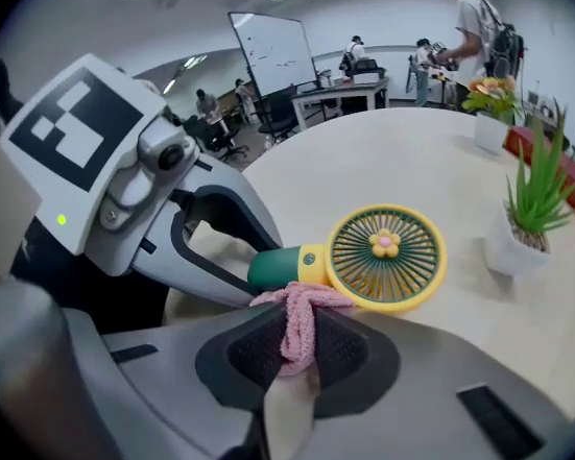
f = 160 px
Q1. the camera and the spot at (188,169) more than 300mm apart? Yes or no?
A1. No

Q2. Work out how far the small handheld fan at (386,258) is from the camera's viewpoint. Answer in millimeters. Roughly is fine.
A2. 87mm

Q3. How far away from the viewer does the spot at (424,309) sit? Answer in millimeters. Roughly is fine.
A3. 89mm

Q4. ok so the spot at (266,155) and the spot at (346,104), which one is further away from the camera in this shot
A4. The spot at (346,104)

Q5. distance from camera to the spot at (253,318)? Answer in millimeters. Roughly is fine.
A5. 74mm

Q6. Is distance camera to the spot at (333,124) smaller than 700mm? Yes or no?
A6. Yes

Q7. Are the camera and the spot at (381,244) separated by more than 130mm? Yes or no?
A7. No

Q8. Give an estimate of the distance between the small handheld fan at (386,258) and the spot at (346,104). Answer in millimeters. Roughly is fine.
A8. 2486mm

